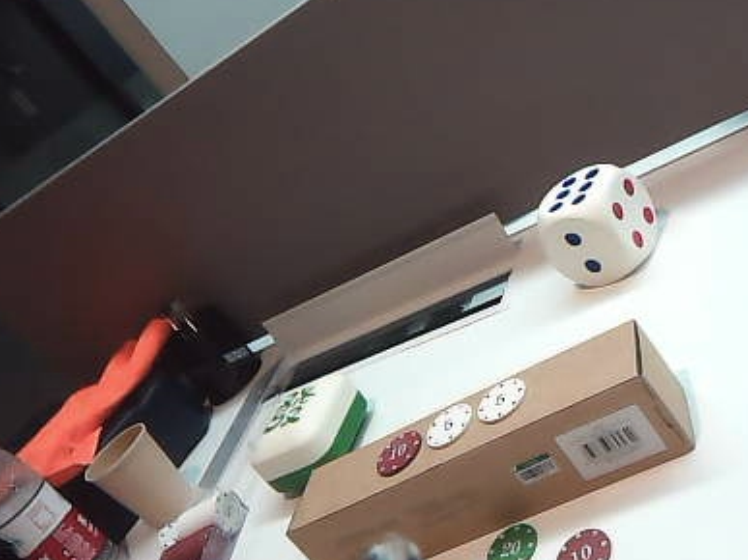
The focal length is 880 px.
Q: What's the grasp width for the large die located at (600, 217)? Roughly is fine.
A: 10 cm
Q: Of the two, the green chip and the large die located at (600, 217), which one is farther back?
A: the large die
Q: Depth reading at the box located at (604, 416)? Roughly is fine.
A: 55 cm
